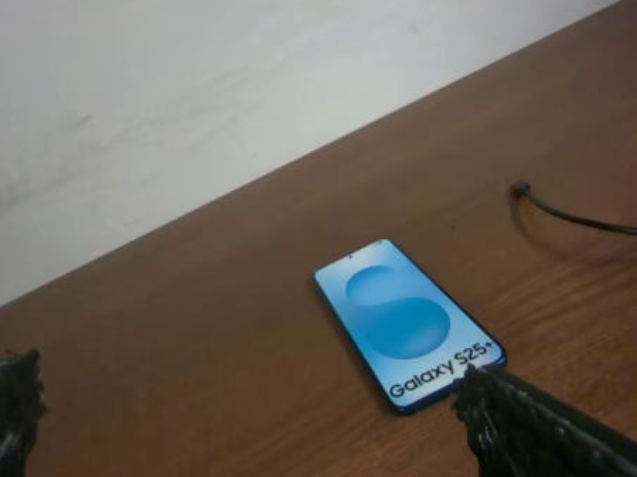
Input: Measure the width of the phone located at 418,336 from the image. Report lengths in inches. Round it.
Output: Roughly 3in.
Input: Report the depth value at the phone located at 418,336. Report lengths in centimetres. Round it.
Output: Roughly 30cm.
